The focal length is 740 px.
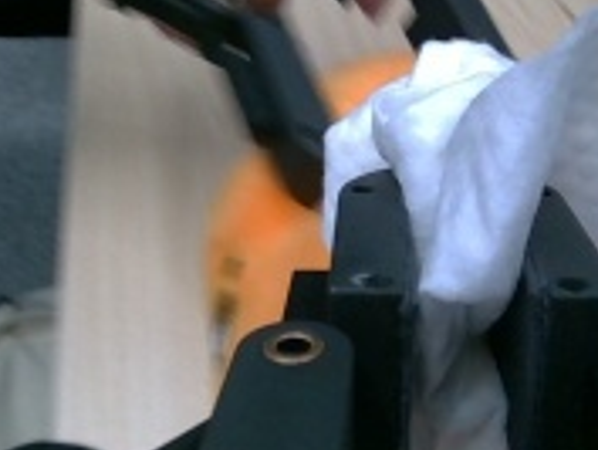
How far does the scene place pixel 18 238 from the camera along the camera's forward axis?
4.023ft

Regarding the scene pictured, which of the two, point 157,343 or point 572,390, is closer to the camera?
point 572,390

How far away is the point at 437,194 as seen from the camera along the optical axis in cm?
8.8

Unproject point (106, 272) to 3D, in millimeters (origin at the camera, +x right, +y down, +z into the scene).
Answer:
(-70, 17, 279)

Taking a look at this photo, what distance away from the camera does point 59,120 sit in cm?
143.6

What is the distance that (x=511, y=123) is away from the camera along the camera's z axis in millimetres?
81

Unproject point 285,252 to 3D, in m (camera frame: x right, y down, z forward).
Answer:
(-0.002, 0.005, 0.133)

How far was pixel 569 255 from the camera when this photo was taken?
7.7cm

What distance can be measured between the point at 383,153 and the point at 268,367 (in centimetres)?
4.2

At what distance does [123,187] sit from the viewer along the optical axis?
310 mm

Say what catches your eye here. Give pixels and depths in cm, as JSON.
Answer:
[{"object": "crumpled white wipe", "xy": [535, 157], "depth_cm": 8.0}]

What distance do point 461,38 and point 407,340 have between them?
0.113 meters

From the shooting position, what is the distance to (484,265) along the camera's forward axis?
78mm

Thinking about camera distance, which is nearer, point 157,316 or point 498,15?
point 157,316

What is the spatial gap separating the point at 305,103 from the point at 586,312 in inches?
3.51

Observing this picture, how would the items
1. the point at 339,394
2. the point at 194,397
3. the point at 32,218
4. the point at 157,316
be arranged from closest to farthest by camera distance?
the point at 339,394
the point at 194,397
the point at 157,316
the point at 32,218

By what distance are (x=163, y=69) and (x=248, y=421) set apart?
0.329 m

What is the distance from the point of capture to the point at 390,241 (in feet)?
0.265
